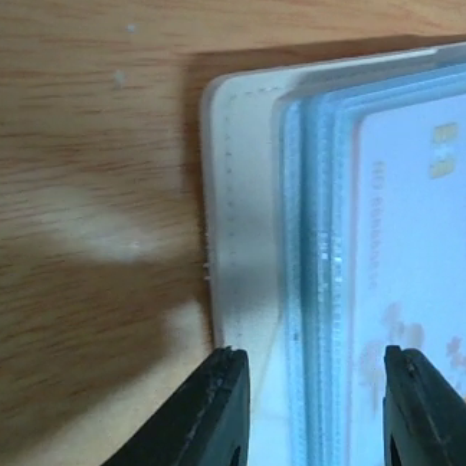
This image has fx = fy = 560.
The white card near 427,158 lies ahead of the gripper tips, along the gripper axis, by 4 cm.
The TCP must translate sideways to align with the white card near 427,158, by 2 cm right.
